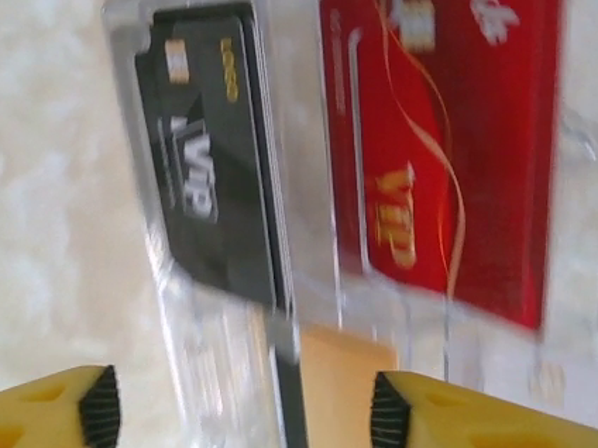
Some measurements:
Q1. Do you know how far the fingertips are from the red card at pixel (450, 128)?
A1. Estimated at 82 mm.

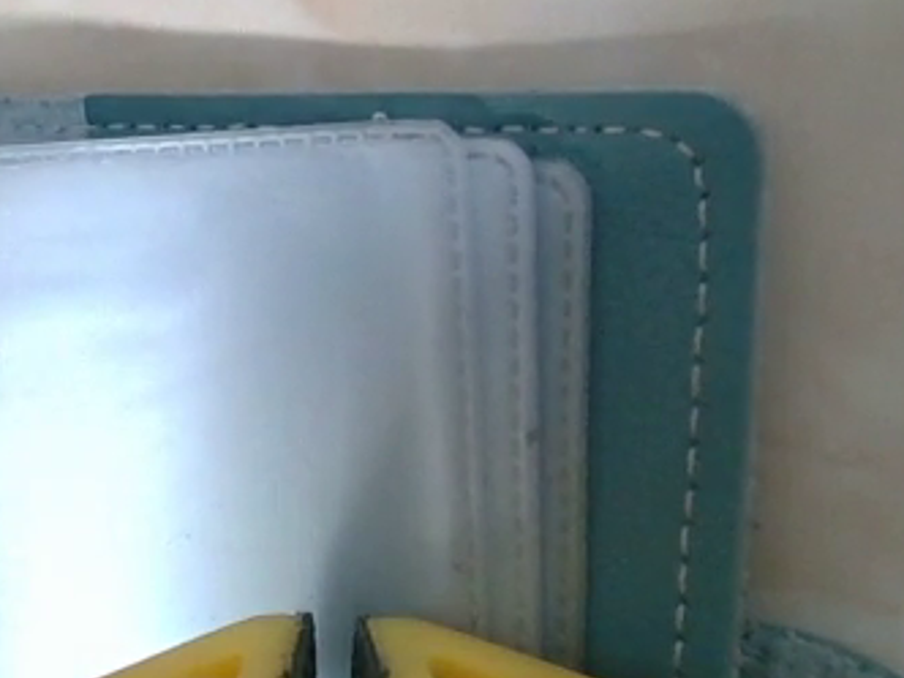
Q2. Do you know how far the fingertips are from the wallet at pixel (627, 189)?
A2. Estimated at 49 mm.

